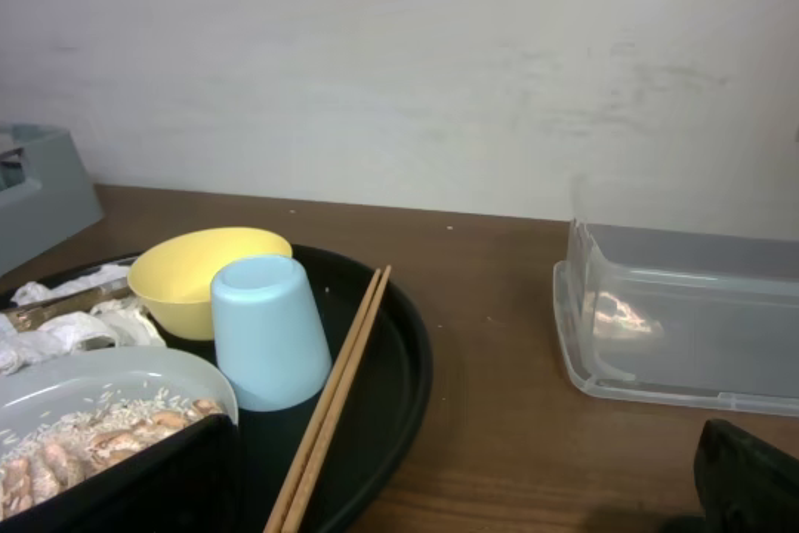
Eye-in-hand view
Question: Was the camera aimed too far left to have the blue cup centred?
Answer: No

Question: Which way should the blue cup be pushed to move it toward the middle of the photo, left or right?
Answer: Right

